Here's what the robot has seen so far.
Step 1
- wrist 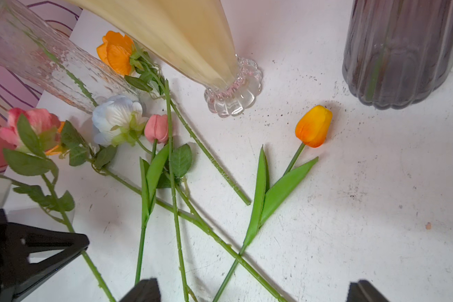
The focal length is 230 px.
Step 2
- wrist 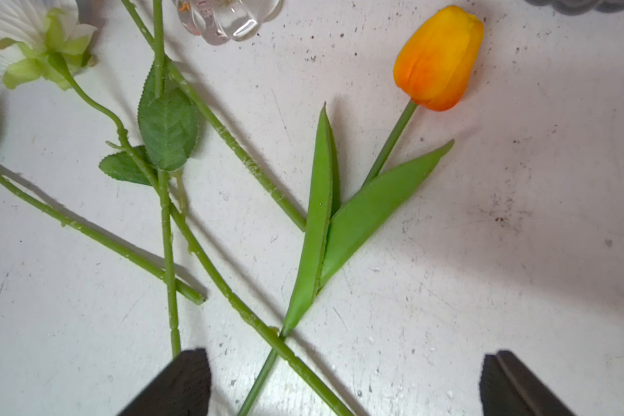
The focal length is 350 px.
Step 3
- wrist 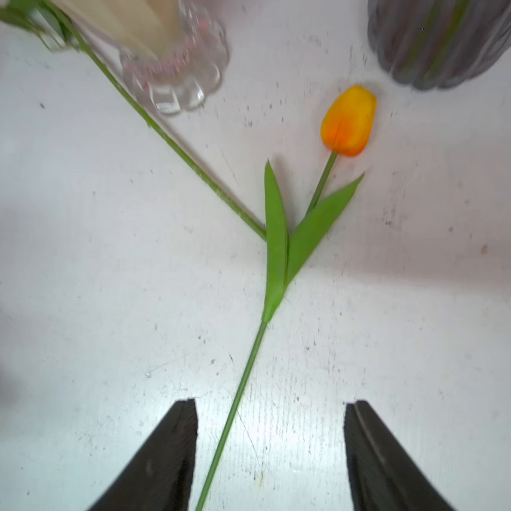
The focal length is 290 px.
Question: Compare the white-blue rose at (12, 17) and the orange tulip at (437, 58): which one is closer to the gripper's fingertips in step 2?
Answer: orange tulip

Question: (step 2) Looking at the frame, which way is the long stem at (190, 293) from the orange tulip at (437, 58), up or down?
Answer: down

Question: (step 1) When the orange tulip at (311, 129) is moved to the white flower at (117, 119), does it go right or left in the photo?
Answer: left

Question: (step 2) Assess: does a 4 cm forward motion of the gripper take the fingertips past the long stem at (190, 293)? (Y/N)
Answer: N

